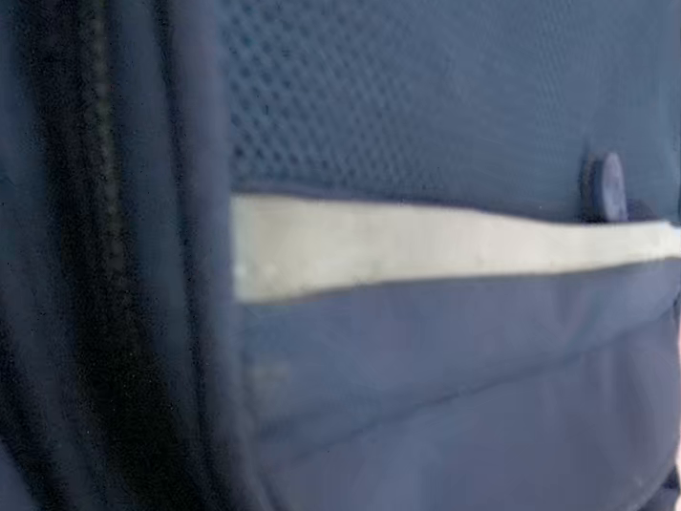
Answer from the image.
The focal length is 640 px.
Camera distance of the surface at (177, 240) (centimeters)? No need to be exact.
The camera is 6 cm from the surface at (177, 240).
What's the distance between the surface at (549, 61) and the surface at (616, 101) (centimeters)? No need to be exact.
Close to 5 cm.
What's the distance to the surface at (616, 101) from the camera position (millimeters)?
I'd say 176 mm.
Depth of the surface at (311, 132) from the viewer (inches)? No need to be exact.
3 in.
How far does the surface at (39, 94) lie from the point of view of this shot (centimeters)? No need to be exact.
6 cm or so.
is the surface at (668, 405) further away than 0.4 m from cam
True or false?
false
